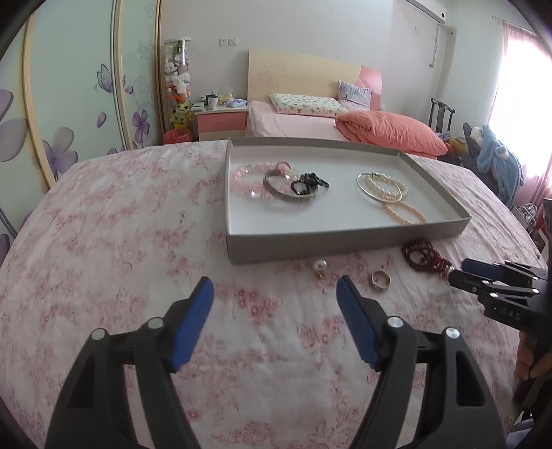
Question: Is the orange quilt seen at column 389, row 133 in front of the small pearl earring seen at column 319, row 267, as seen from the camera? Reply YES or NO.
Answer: NO

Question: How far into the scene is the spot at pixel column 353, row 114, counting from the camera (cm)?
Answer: The depth is 125.5 cm.

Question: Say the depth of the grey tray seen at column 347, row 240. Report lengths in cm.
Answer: Its depth is about 18.0 cm.

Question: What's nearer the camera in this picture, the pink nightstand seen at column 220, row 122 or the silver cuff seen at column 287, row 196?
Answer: It's the silver cuff.

